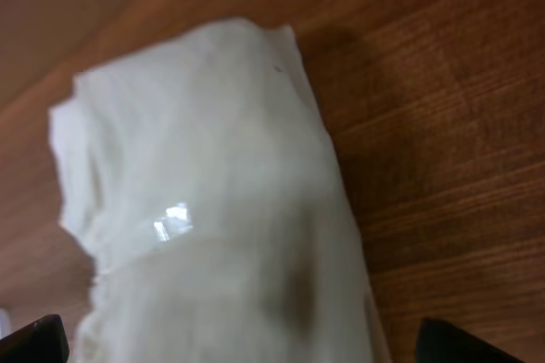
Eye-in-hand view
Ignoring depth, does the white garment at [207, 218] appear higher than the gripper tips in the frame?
yes
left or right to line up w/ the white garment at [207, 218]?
left
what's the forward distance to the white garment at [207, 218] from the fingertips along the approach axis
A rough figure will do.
around 6 centimeters
